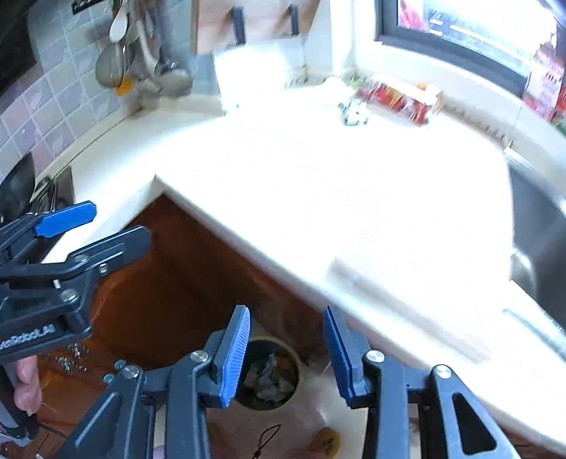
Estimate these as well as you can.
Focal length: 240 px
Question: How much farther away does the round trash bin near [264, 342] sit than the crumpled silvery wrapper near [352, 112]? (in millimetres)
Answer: 329 millimeters

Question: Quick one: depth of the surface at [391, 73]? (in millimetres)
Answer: 455 millimeters

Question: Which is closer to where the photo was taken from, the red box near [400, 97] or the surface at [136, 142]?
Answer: The red box near [400, 97]

